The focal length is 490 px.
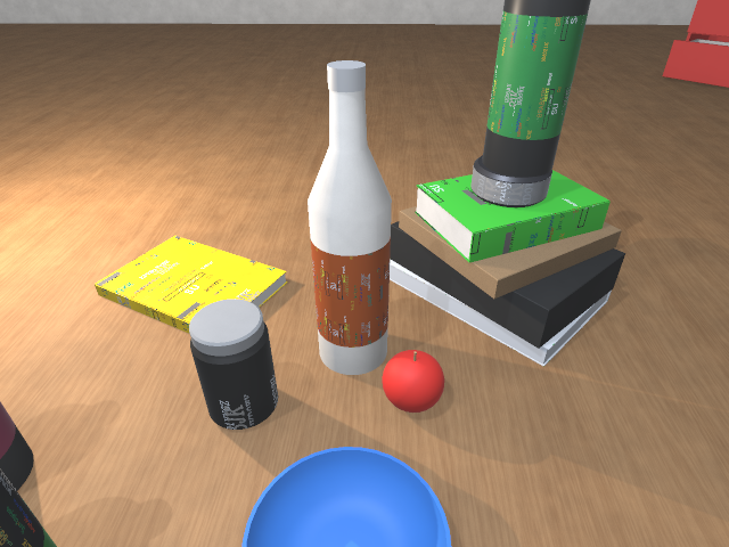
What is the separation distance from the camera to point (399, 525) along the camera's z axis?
0.378 metres

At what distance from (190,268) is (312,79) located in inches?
43.74

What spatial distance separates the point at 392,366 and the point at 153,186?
0.662 m

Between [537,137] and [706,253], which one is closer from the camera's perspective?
[537,137]

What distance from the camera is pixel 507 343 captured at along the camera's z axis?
0.553 meters

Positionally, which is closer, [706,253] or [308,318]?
[308,318]

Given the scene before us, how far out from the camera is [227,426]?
45.3cm

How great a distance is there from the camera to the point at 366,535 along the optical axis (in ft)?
1.232

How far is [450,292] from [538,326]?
0.385ft

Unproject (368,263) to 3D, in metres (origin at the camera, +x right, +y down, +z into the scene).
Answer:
(0.004, -0.009, 0.441)

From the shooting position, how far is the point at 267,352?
0.434 m

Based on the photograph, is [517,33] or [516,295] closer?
[517,33]

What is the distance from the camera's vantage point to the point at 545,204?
1.762ft

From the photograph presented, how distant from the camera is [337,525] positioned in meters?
0.381

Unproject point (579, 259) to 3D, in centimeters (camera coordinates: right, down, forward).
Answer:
(24.0, -1.6, 54.5)

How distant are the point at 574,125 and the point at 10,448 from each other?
1.223m

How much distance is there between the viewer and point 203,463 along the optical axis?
0.432 meters
